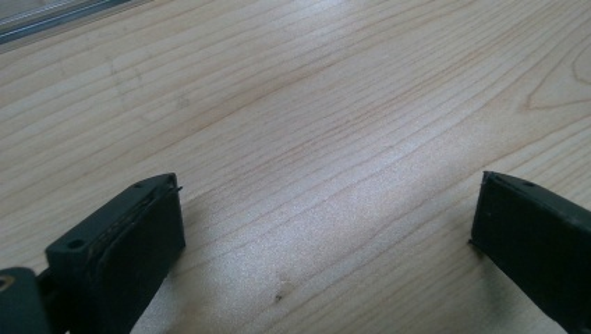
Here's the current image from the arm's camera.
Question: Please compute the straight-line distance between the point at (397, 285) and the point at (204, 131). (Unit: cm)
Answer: I get 8.5 centimeters.

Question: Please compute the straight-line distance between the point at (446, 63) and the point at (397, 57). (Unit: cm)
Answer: I get 2.0 centimeters.

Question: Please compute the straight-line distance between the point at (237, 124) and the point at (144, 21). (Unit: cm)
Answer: I get 7.4 centimeters.

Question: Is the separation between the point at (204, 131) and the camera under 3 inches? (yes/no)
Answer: No

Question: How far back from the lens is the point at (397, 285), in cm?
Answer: Estimated at 9.0 centimeters.

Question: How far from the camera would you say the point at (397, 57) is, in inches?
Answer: It's 5.1 inches away.

